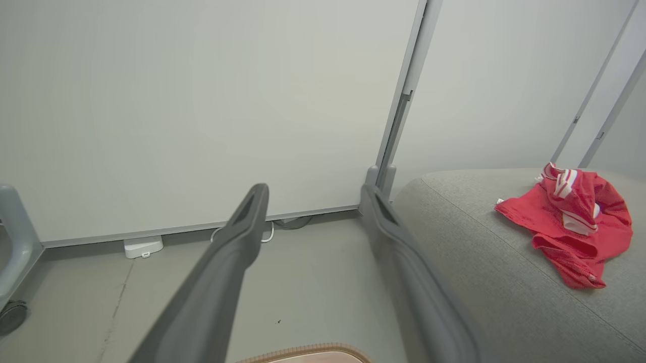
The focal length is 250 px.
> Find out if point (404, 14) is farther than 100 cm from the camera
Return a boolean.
false
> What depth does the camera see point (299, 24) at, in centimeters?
55.8 cm
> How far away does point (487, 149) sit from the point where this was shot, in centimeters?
103.1 cm
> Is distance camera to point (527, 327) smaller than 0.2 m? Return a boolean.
false
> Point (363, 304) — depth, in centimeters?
63.2 cm
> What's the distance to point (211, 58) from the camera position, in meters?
0.523 m
